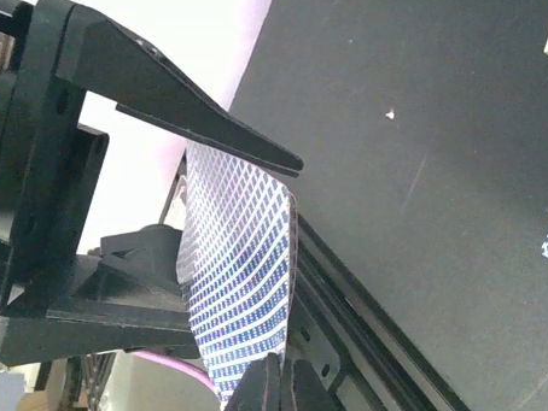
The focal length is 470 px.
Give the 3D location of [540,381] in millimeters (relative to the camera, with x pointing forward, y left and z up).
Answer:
(226, -129, -85)

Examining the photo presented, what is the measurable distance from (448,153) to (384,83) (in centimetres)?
8.6

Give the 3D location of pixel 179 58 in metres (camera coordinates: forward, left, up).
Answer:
(0.570, 0.114, 0.177)

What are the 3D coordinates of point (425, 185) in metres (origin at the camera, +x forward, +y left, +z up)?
(0.304, -0.097, 0.013)

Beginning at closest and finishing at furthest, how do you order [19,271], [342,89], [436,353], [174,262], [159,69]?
[159,69] < [19,271] < [436,353] < [174,262] < [342,89]

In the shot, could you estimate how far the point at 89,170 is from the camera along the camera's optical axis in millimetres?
175

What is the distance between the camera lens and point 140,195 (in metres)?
0.655

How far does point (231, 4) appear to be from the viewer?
0.564 metres

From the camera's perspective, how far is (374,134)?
0.351 meters

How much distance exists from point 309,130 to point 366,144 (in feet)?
0.252

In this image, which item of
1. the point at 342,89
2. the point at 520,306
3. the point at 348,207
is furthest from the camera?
the point at 342,89

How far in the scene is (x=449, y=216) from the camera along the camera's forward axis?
0.285 meters

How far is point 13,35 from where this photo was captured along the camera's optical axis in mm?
129

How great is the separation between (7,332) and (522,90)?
10.49 inches

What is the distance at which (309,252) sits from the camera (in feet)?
1.279

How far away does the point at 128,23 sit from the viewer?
20.74 inches

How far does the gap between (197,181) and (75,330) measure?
0.203ft

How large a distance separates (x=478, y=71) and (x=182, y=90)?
8.50 inches

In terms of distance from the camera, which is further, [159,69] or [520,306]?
[520,306]

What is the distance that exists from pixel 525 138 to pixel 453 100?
5.7 centimetres

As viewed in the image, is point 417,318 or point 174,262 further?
point 174,262

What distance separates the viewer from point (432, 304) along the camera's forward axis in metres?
0.285

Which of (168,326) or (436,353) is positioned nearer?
(168,326)
